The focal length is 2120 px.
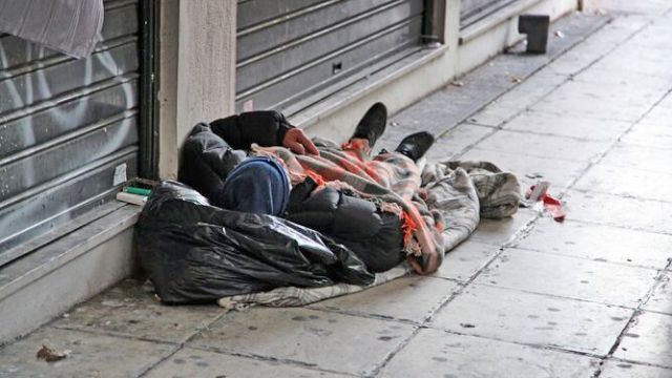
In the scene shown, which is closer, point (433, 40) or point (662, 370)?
point (662, 370)

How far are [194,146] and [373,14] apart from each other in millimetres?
4717

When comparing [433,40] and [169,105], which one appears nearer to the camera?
[169,105]

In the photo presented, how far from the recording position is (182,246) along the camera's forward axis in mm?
9056

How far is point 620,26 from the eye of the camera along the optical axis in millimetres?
21361

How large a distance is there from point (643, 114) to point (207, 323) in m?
7.47

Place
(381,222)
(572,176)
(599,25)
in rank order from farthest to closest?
(599,25), (572,176), (381,222)

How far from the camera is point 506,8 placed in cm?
1892

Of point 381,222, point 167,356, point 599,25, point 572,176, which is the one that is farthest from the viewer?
point 599,25

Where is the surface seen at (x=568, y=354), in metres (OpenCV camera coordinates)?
(0.94, 0.67, 8.54)

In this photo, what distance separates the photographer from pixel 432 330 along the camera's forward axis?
8917 millimetres

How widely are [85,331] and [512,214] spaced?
3.57 m

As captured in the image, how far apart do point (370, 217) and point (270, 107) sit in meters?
2.48

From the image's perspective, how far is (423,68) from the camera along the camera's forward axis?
618 inches

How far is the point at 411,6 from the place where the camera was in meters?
15.7

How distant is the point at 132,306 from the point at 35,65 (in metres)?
1.21

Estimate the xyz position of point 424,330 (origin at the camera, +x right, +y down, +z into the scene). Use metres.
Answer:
(0.37, 0.59, 8.92)

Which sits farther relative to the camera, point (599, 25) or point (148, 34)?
point (599, 25)

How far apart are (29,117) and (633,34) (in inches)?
512

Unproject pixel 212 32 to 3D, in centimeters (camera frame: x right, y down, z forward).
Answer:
(-60, -76, 1033)

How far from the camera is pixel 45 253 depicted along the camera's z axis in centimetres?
861

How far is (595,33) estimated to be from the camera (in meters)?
20.7

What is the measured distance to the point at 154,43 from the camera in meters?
9.71
